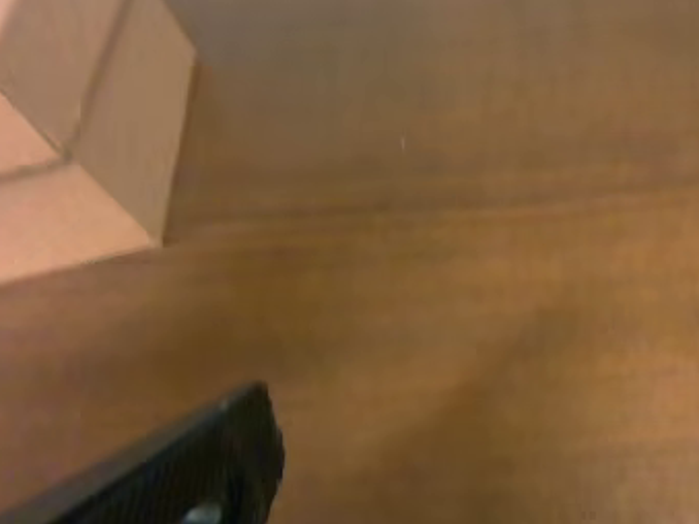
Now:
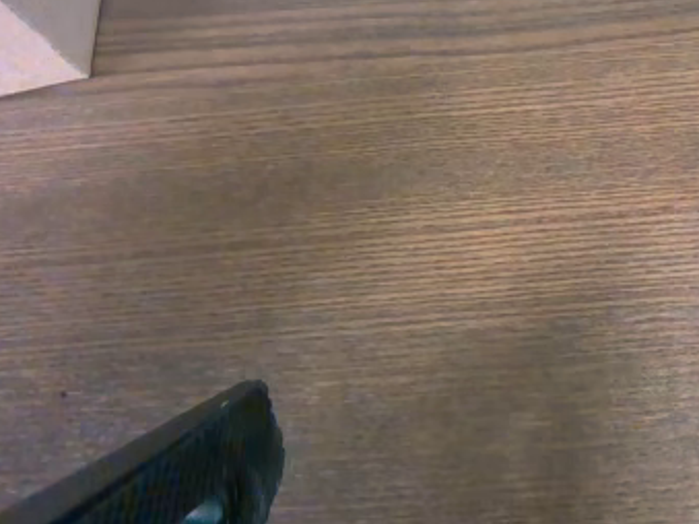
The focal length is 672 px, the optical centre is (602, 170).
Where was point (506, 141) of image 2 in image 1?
[526, 304]
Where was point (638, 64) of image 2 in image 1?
[643, 232]
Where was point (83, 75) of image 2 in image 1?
[157, 244]
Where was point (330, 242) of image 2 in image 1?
[368, 399]
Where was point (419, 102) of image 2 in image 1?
[450, 267]
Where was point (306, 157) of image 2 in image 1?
[348, 319]
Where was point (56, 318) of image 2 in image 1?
hidden
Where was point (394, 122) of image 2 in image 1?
[427, 286]
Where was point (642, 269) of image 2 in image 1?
[648, 426]
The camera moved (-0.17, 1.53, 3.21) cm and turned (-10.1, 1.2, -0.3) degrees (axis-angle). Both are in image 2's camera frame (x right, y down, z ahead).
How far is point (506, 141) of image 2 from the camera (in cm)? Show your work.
Match in image 1: (526, 304)
Lens distortion: small
With the camera's turn undone = (526, 304) rotated by (10.1, -1.2, 0.3) degrees = (513, 184)
Parallax in y = 184 - 141 = 43 px
Pixels from centre = 184 - 170 = 14 px
Depth = (focal length * move down - pixels from centre * move ahead) / parallax = (672 * 1.53 - 14 * 3.21) / 43 = (1028.16 - 44.94) / 43 = 983.22 / 43 = 22.9 cm
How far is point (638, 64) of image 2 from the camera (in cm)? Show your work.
Match in image 1: (643, 232)
Lens distortion: small
With the camera's turn undone = (643, 232) rotated by (10.1, -1.2, 0.3) degrees = (629, 113)
Parallax in y = 113 - 64 = 49 px
Pixels from centre = 113 - 170 = -57 px
Depth = (focal length * move down - pixels from centre * move ahead) / parallax = (672 * 1.53 - (-57) * 3.21) / 49 = (1028.16 - (-182.97)) / 49 = 1211.13 / 49 = 24.7 cm
